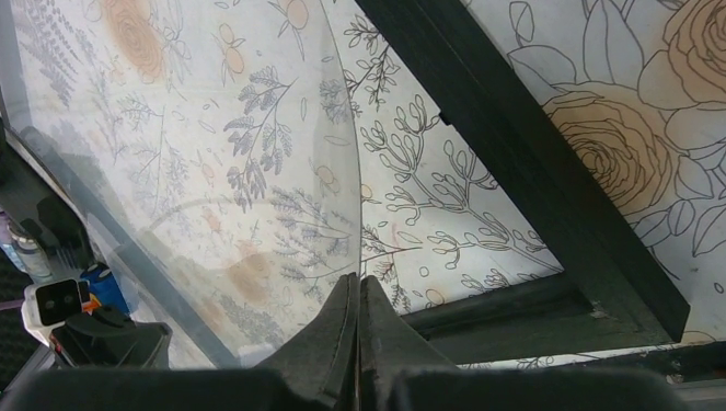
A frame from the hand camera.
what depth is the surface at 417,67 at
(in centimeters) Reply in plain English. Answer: Looks like 13.1 cm.
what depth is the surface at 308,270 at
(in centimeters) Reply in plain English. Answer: Looks like 26.1 cm.
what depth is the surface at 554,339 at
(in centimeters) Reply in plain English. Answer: Looks like 15.8 cm.
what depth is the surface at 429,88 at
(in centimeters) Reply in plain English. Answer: Looks like 13.3 cm.
